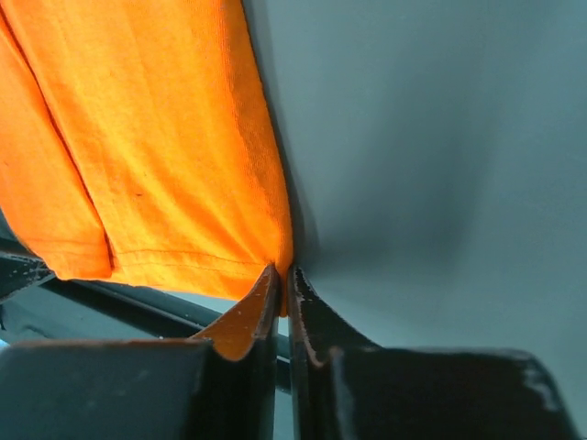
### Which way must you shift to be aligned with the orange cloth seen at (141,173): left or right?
From what I can see, left.

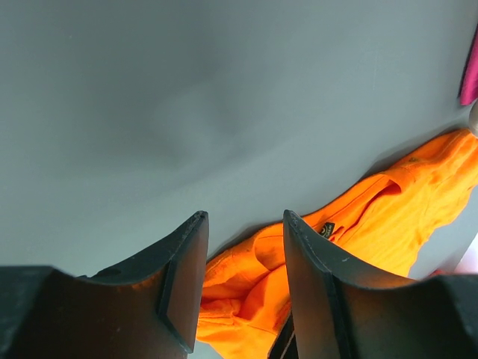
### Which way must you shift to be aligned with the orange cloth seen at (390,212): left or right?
From what I can see, right.

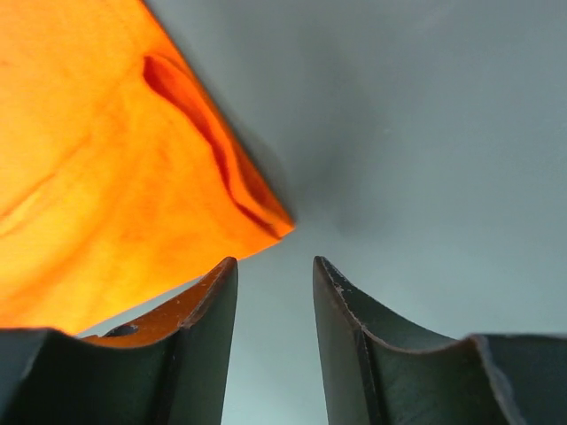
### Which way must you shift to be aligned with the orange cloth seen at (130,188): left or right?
From what I can see, left.

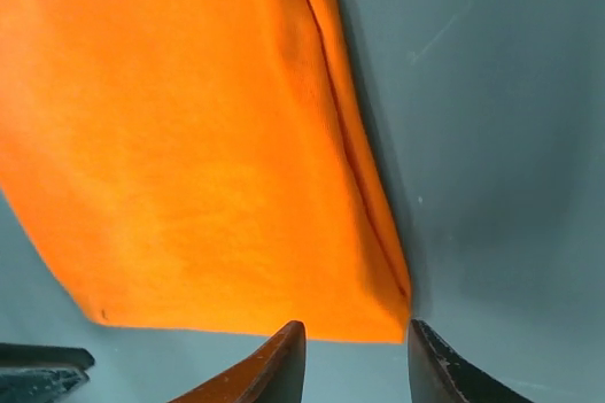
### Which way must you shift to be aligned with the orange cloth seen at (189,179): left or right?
From what I can see, left.

